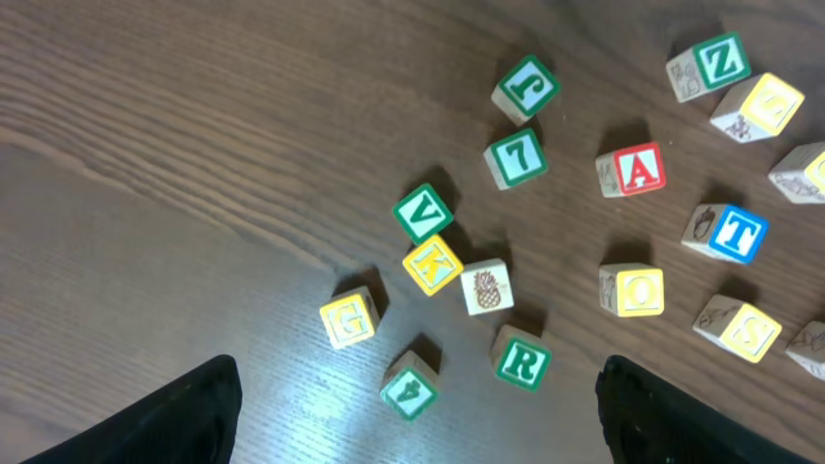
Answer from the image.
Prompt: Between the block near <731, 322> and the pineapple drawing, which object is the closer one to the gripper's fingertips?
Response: the pineapple drawing

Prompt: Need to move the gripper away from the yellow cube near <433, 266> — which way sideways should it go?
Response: left

